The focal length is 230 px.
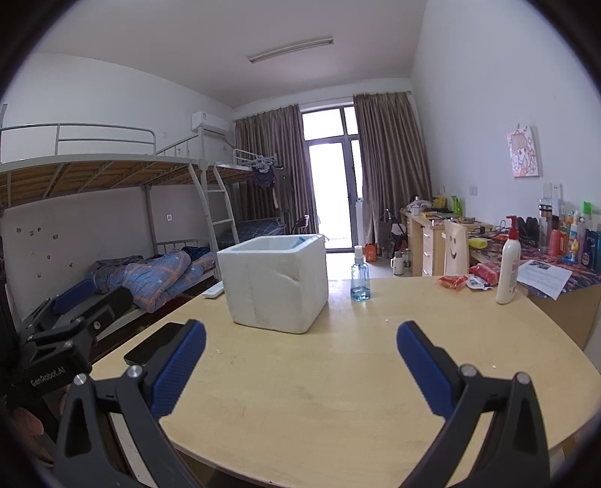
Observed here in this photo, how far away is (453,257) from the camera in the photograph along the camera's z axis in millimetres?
973

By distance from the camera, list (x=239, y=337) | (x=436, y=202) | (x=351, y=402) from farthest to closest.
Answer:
(x=436, y=202) > (x=239, y=337) > (x=351, y=402)

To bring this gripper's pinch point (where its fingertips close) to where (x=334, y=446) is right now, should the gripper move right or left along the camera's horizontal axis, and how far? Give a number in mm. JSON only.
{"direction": "right", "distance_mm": 34}

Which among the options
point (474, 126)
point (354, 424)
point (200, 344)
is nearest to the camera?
point (200, 344)

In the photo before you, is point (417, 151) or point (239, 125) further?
point (239, 125)

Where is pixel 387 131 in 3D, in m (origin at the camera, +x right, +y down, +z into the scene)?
(1.390, -2.009, 3.140)

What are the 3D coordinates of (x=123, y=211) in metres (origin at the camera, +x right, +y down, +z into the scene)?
(-1.955, -0.488, 1.951)

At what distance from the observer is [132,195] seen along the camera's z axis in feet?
6.720

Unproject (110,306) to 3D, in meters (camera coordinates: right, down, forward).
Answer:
(-0.125, 0.033, 0.110)

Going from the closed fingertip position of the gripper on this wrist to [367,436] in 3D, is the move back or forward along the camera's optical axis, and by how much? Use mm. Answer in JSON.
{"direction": "forward", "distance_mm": 56}

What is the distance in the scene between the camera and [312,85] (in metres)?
3.250

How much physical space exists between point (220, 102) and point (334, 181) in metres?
2.654

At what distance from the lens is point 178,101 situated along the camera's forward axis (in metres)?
2.500

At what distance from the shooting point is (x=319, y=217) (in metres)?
4.044

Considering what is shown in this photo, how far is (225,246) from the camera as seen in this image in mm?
3106

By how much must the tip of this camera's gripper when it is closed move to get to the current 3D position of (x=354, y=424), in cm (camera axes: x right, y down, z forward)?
(5.9, 15.6, 7.7)

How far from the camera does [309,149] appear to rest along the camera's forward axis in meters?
3.770

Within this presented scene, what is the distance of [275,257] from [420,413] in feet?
1.067

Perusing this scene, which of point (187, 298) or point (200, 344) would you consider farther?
point (187, 298)

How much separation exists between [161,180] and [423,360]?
2829 millimetres

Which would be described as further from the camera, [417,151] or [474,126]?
[417,151]

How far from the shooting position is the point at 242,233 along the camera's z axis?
3.570 m

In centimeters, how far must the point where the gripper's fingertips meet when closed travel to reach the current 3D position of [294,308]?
28.2

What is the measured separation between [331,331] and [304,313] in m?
0.064

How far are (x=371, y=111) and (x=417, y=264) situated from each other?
8.451 ft

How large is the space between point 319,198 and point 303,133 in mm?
1199

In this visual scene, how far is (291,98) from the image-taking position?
3.487 meters
